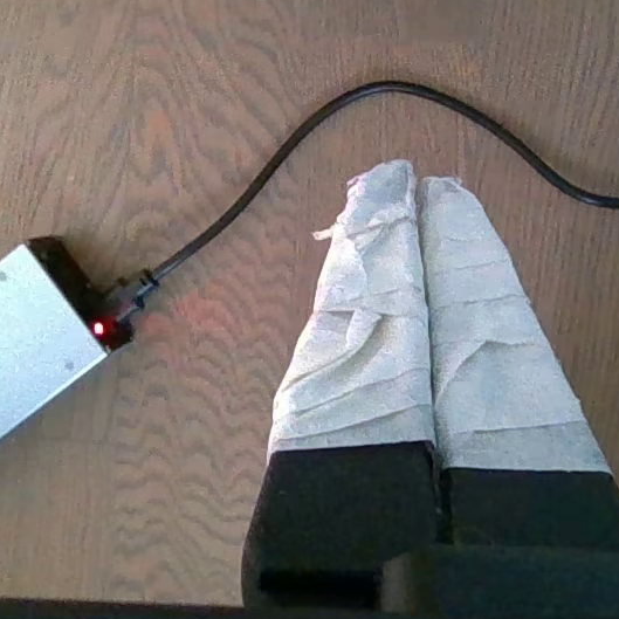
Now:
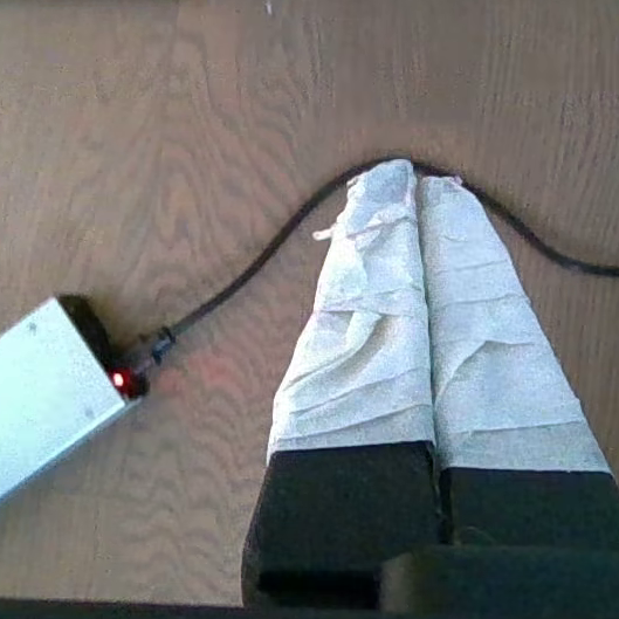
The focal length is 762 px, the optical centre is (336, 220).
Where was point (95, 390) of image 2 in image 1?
[74, 341]
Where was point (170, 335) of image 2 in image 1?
[152, 279]
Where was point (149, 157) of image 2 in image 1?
[120, 82]
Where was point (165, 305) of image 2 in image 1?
[146, 245]
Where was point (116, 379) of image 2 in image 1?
[96, 328]
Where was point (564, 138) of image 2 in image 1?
[582, 55]
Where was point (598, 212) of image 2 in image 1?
[617, 138]
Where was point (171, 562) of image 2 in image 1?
[165, 507]
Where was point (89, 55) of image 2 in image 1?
out of view
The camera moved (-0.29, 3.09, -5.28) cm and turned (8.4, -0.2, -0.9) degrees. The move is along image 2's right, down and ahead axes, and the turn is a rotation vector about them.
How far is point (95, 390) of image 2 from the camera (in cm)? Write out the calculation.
Match in image 1: (74, 341)
Lens distortion: small
With the camera's turn undone = (74, 341) rotated by (-8.4, 0.2, 0.9) degrees = (65, 455)
Parallax in y = 455 - 390 = 65 px
Pixels from centre = 455 - 220 = 235 px
Depth = (focal length × move down - pixels from centre × move ahead) / parallax = (762 × 3.09 - 235 × (-5.28)) / 65 = (2354.58 - (-1240.8)) / 65 = 3595.38 / 65 = 55.3 cm
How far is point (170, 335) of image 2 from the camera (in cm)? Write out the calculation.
Match in image 1: (152, 279)
Lens distortion: small
With the camera's turn undone = (152, 279) rotated by (-8.4, 0.2, 0.9) degrees = (149, 390)
Parallax in y = 390 - 335 = 55 px
Pixels from centre = 390 - 220 = 170 px
Depth = (focal length × move down - pixels from centre × move ahead) / parallax = (762 × 3.09 - 170 × (-5.28)) / 55 = (2354.58 - (-897.6)) / 55 = 3252.18 / 55 = 59.1 cm
